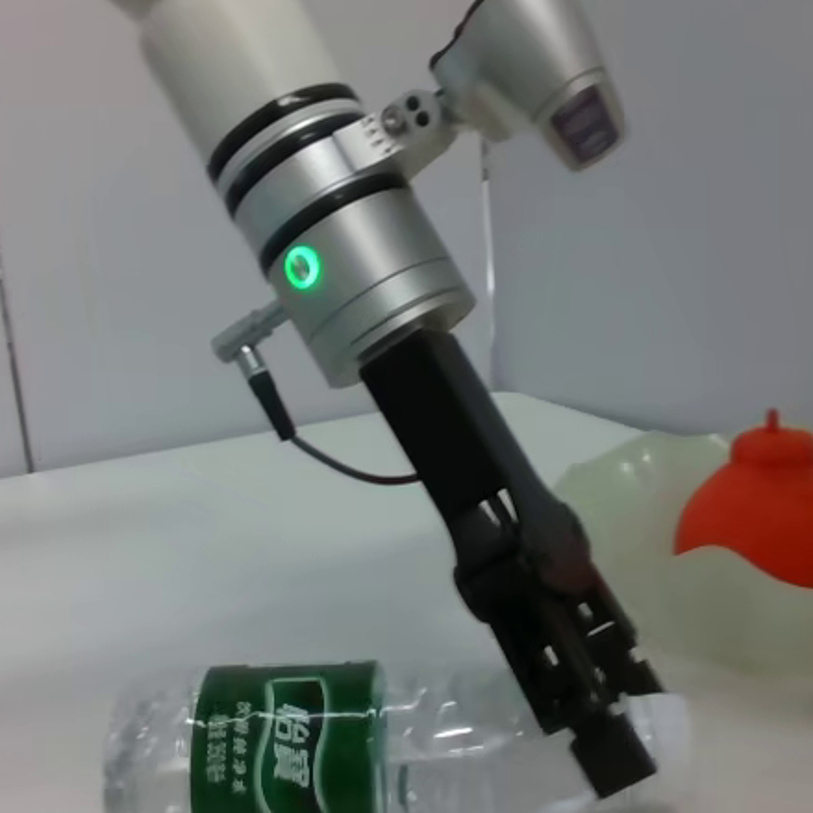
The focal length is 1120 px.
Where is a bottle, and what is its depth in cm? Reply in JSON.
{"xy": [356, 775], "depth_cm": 32.5}
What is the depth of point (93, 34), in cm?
81.1
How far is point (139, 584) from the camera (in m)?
0.62
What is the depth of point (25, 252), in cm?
83.0
